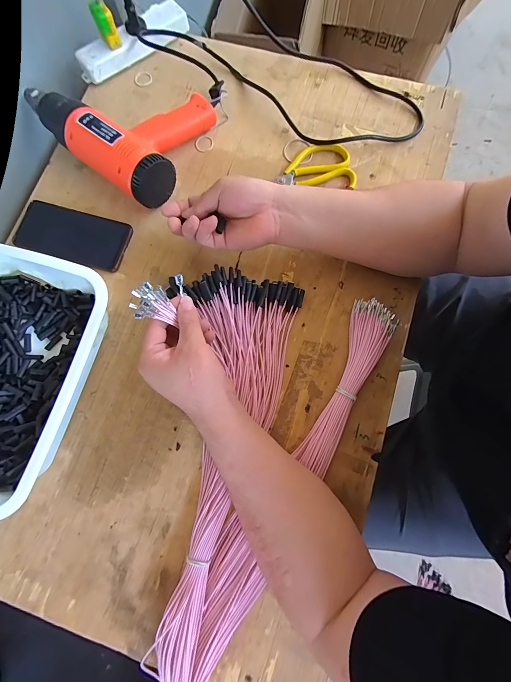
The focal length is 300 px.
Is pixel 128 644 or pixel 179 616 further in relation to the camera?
pixel 128 644

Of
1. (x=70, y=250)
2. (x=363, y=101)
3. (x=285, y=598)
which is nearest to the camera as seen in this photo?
(x=285, y=598)

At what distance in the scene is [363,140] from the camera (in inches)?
18.24

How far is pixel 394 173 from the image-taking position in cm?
46.2

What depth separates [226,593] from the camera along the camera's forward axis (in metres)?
0.340

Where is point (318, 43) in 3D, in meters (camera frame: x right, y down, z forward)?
(0.225, -1.069, 1.091)

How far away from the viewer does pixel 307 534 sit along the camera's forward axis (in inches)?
11.56

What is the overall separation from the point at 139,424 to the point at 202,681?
10.81 inches

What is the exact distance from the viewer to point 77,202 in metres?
0.466

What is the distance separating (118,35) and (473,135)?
55.57 inches

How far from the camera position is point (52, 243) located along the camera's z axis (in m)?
0.445

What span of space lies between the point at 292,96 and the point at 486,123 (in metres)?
1.295

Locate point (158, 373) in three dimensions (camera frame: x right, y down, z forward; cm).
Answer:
(-9.8, 3.3, 30.4)

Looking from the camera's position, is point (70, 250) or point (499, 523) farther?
point (70, 250)

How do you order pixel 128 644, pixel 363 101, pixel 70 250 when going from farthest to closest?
pixel 363 101 > pixel 70 250 > pixel 128 644

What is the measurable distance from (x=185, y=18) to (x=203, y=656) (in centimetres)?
89.8

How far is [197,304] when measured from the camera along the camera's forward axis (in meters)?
0.404

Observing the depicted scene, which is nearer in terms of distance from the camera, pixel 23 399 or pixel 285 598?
pixel 285 598

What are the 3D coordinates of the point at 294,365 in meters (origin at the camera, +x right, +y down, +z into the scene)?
(0.052, 0.032, 0.407)

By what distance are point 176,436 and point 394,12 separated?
4.583ft

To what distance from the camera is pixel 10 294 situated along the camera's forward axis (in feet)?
1.331

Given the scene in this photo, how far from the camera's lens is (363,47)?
3.595ft

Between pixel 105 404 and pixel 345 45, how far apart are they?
1.445m
